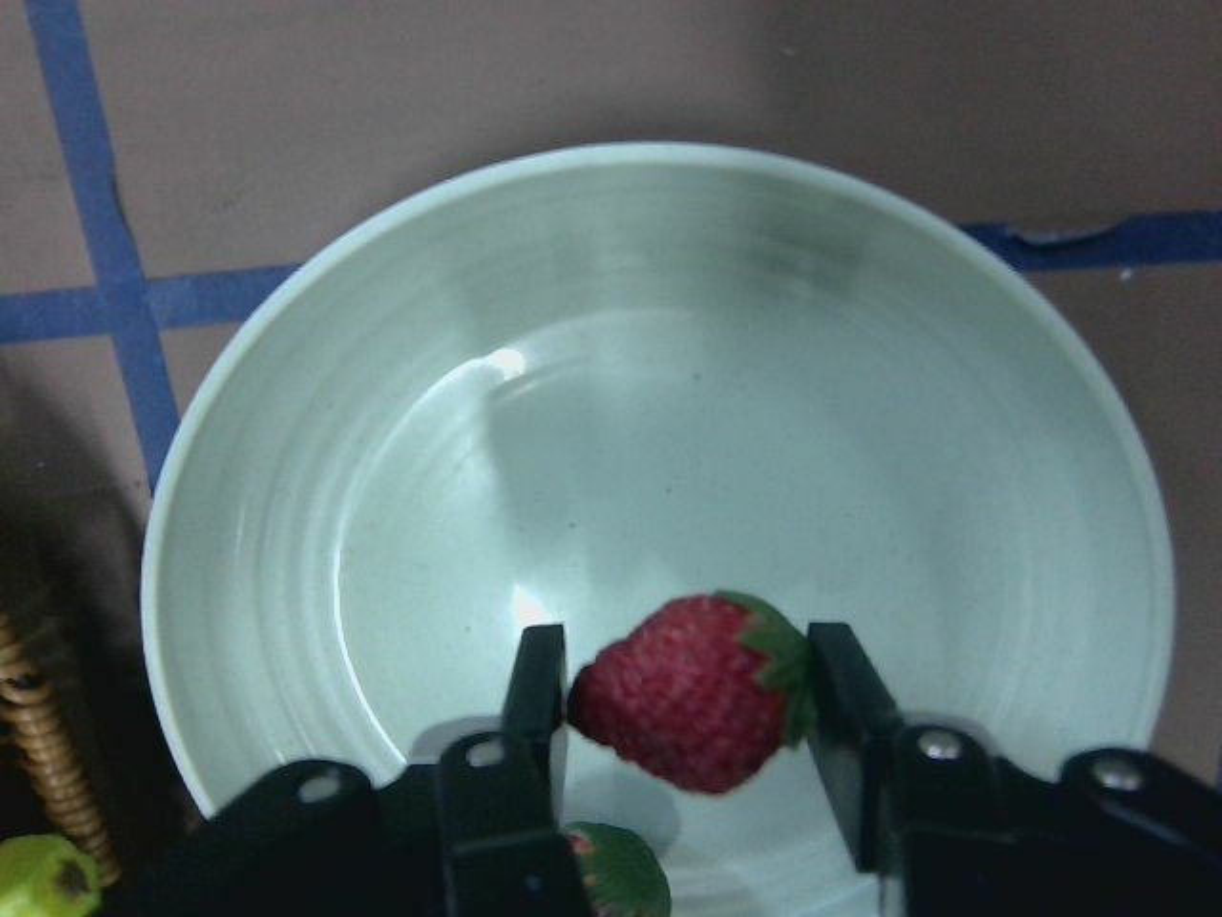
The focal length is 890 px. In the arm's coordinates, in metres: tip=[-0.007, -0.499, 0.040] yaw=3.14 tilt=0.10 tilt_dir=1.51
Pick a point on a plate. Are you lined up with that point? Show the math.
Plate: pixel (596, 383)
Spot straight below the gripper: (691, 672)
Error right in the image ≈ -0.017 m
Error up in the image ≈ 0.047 m
Image right, in the arm's axes = (cos(yaw), sin(yaw)) = (cos(3.14), sin(3.14)) = (-1.000, 0.002)
Image up, in the arm's axes = (-sin(yaw), cos(yaw)) = (-0.002, -1.000)
Move = error right × image right + error up × image up = -0.017 × (-1.000, 0.002) + 0.047 × (-0.002, -1.000) = (0.017, -0.047) m
Goal = tip + move = (-0.007, -0.499) + (0.017, -0.047) = (0.010, -0.546) m
Length of the move = √(0.017² + (-0.047)²) = 0.050 m
Lined up (within 0.02 m)? 0.050 ≥ 0.02, so no
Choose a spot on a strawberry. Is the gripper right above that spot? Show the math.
Strawberry: pixel (701, 692)
Spot straight below the gripper: (691, 672)
Error right in the image ≈ 0.000 m
Error up in the image ≈ 0.011 m (measured parallel to the ground, though from here the point appears below the landing spot)
Image right, in the arm's axes = (cos(yaw), sin(yaw)) = (cos(3.14), sin(3.14)) = (-1.000, 0.002)
Image up, in the arm's axes = (-sin(yaw), cos(yaw)) = (-0.002, -1.000)
Move = error right × image right + error up × image up = 0.000 × (-1.000, 0.002) + 0.011 × (-0.002, -1.000) = (0.000, -0.011) m
Goal = tip + move = (-0.007, -0.499) + (0.000, -0.011) = (-0.007, -0.510) m
Length of the move = √(0.000² + (-0.011)²) = 0.011 m
Lined up (within 0.02 m)? 0.011 < 0.02, so yes
